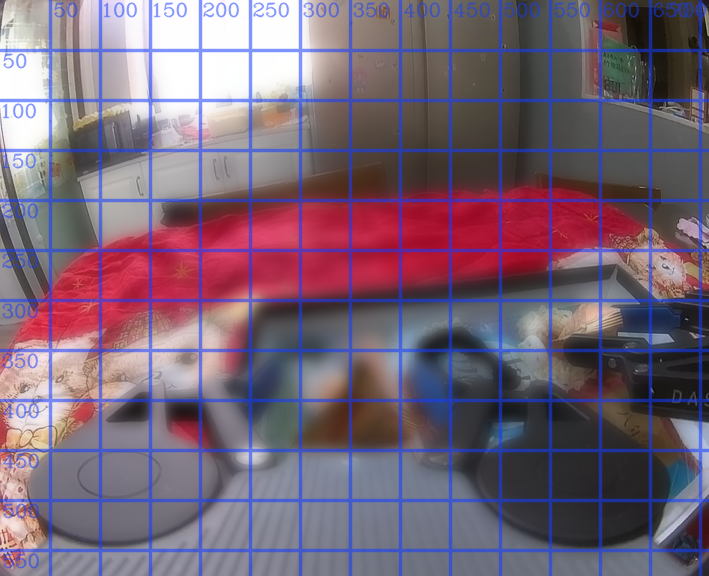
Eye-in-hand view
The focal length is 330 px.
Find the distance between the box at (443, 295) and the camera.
230 millimeters

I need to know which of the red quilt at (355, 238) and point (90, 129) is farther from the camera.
point (90, 129)

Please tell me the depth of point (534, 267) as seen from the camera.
308 millimeters

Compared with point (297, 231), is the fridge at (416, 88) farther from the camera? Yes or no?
yes

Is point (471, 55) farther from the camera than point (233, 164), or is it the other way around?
point (233, 164)

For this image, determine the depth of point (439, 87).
1121 millimeters

